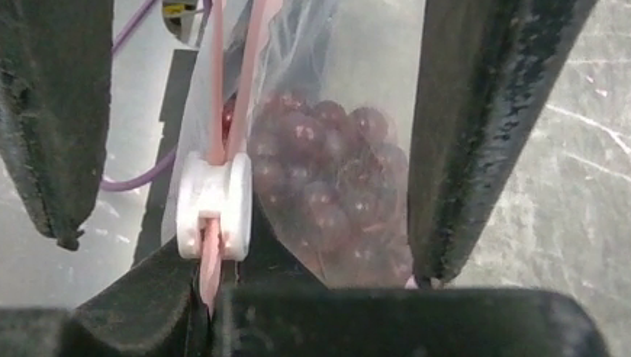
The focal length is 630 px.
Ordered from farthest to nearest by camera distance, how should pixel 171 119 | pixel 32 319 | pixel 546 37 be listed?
pixel 171 119 > pixel 546 37 > pixel 32 319

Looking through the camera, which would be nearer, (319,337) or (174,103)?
(319,337)

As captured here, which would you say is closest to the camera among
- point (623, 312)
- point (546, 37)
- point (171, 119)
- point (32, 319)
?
point (32, 319)

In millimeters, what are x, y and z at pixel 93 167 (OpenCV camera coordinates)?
(-32, -2, 89)

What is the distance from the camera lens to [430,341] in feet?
0.11

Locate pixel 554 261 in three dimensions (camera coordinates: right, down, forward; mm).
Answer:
(166, 57, 464)

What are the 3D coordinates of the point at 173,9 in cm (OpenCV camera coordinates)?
(-12.4, -14.7, 52.8)

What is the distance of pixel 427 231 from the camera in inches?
3.41

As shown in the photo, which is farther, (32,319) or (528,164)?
(528,164)

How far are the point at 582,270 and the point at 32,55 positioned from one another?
456mm

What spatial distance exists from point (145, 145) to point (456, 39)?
45.8 cm

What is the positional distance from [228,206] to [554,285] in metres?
0.41

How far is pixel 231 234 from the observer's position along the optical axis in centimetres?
10.1

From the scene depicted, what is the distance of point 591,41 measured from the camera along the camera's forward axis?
0.50 m

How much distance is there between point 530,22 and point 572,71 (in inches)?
18.51

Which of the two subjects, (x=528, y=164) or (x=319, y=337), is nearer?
(x=319, y=337)

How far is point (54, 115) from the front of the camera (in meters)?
0.07

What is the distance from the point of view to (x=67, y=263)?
1.607ft

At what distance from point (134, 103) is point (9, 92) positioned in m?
0.47

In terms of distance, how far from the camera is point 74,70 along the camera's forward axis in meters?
0.08

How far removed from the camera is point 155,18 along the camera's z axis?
0.53 meters

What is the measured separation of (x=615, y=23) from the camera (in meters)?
0.50

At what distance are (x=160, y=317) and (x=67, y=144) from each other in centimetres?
2.5
